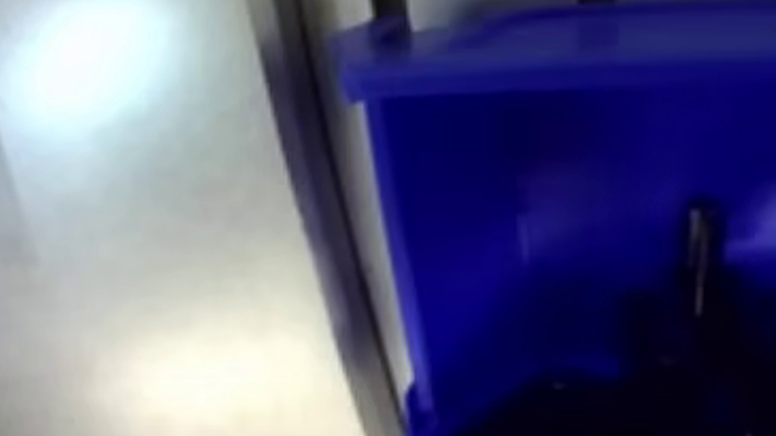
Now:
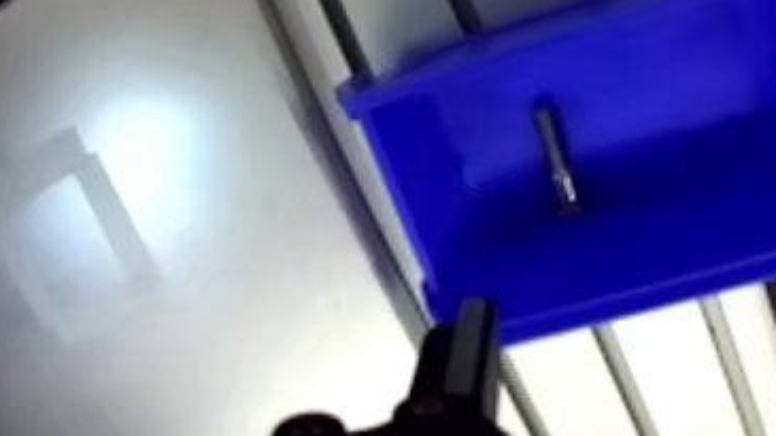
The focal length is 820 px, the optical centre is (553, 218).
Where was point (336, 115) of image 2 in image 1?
[333, 82]
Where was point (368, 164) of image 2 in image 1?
[366, 171]
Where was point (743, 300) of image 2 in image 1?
out of view
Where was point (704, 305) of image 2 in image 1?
out of view
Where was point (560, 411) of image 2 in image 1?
out of view
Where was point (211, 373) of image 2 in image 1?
[83, 397]
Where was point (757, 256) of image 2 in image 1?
out of view
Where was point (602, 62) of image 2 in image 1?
out of view
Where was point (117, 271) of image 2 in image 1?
out of view
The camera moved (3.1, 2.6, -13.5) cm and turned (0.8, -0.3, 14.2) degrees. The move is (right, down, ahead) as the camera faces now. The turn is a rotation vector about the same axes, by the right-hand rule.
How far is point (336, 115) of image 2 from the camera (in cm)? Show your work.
In image 1: (333, 82)
Lens distortion: too large to triangulate
Estimated depth ≈ 33.6 cm
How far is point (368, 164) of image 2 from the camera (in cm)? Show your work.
In image 1: (366, 171)
Lens distortion: small
Corrected for the turn = (366, 171) rotated by (-0.8, 0.3, -14.2) degrees = (366, 229)
Parallax in y = 229 − 164 = 65 px
Pixels from centre = 229 − 218 = 11 px
Depth = (focal length × move down − pixels from centre × move ahead) / parallax = (820 × 2.6 − 11 × (-13.5)) / 65 = (2132 − (-148.5)) / 65 = 2280.5 / 65 = 35.1 cm
